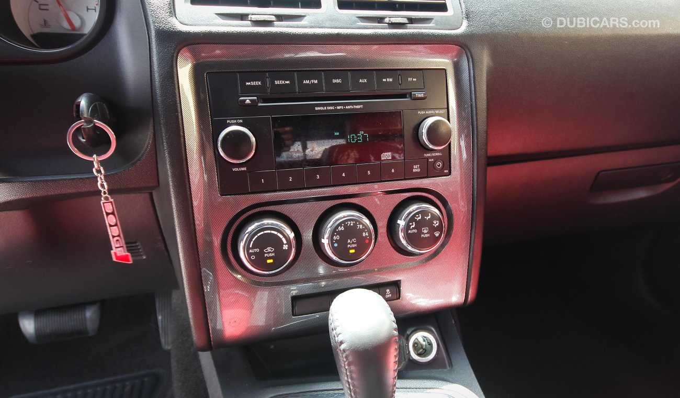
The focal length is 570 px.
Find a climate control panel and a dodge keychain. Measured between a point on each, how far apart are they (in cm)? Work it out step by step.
Climate control panel: at (339, 236), depth ≈ 43.3 cm
Dodge keychain: at (105, 197), depth ≈ 43.1 cm
Offset in the image plane ≈ 18.0 cm
Depth offset = 43.3 − 43.1 = 0.2 cm
Total distance = √(offset in the image plane² + depth offset²) = √(18.0² + 0.2²) = 18.0 cm
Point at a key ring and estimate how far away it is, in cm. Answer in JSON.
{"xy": [99, 125], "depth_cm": 40.9}
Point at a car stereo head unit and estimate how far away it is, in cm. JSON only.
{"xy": [327, 129], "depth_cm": 43.2}
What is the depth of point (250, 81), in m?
0.410
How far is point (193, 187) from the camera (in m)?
0.409
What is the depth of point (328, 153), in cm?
43.4
